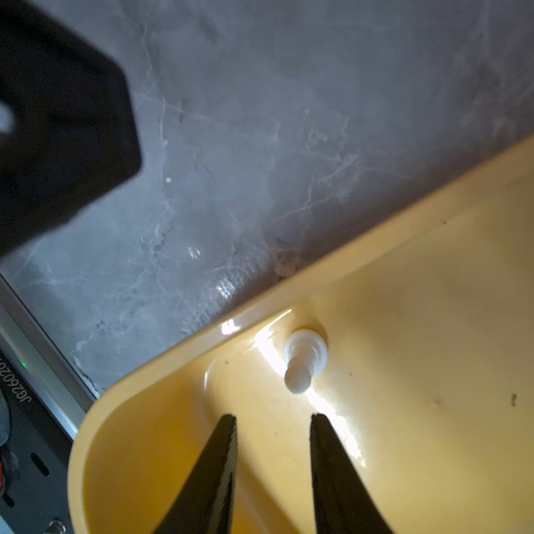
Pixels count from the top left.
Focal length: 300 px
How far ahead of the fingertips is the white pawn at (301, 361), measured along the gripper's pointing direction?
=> 1.1 inches.
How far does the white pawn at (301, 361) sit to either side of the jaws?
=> Right: 0.5 inches.
